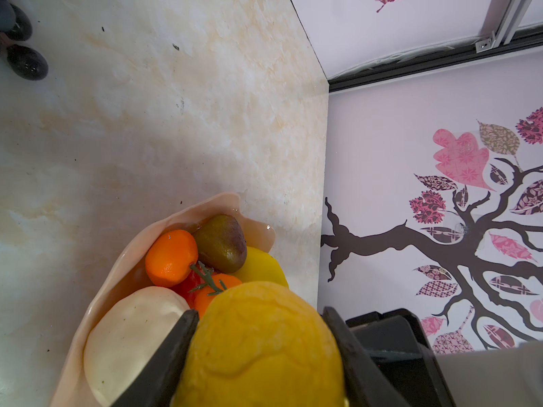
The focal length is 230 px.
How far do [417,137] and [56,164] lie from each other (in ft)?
2.616

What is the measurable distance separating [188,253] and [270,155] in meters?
0.282

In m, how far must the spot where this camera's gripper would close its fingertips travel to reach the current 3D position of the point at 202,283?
0.091

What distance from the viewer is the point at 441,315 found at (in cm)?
61.1

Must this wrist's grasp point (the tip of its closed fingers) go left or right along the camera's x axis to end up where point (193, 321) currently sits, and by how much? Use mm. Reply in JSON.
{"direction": "left", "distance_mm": 24}

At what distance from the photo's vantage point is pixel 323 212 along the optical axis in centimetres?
78.8

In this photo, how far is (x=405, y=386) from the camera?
0.453 ft

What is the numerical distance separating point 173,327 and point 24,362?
0.152 meters

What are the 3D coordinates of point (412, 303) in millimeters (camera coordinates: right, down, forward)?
(372, 247, 643)

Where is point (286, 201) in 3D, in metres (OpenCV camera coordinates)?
(0.030, -0.005, 0.491)

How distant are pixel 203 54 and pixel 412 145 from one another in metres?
0.645

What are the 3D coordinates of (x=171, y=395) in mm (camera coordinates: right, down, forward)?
(-31, 54, 70)

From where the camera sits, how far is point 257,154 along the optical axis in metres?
0.385

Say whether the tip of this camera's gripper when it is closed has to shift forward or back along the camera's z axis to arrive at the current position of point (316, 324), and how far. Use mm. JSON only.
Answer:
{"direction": "back", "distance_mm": 17}

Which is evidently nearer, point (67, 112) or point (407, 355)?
point (407, 355)

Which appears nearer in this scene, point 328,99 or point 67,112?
point 67,112

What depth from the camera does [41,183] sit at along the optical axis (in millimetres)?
146

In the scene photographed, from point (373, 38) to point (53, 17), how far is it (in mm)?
743

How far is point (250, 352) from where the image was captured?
68 millimetres

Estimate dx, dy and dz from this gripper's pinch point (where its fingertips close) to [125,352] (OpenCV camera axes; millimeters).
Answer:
(-77, 33, 32)

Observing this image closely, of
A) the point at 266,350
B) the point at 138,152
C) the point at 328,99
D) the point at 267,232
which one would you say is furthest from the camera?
the point at 328,99

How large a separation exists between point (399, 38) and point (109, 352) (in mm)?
869

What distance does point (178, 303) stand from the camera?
0.156 m

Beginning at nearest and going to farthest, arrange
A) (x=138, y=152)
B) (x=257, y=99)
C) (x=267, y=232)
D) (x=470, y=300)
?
(x=138, y=152)
(x=267, y=232)
(x=257, y=99)
(x=470, y=300)

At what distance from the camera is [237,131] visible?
1.096 feet

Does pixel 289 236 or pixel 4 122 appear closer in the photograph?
pixel 4 122

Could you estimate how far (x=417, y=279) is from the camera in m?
0.643
